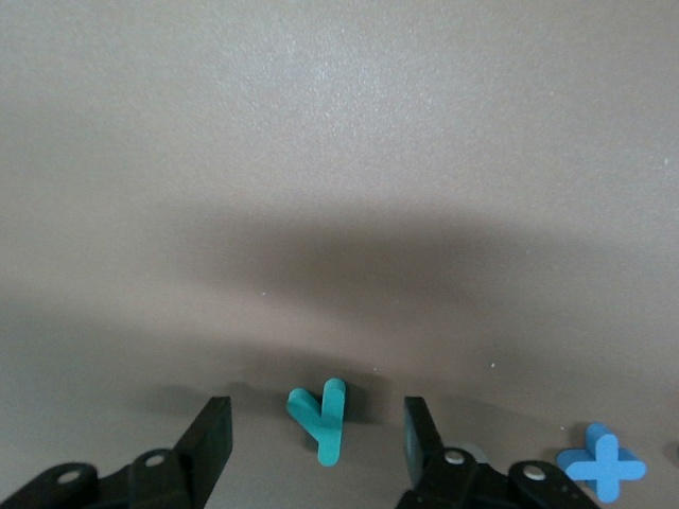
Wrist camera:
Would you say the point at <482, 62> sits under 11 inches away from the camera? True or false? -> true
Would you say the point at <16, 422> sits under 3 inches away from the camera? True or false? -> false
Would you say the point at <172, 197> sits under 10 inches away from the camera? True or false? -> true
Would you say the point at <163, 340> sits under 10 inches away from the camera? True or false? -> true
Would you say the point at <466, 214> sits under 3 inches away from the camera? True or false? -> false
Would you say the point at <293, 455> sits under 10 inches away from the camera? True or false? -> true
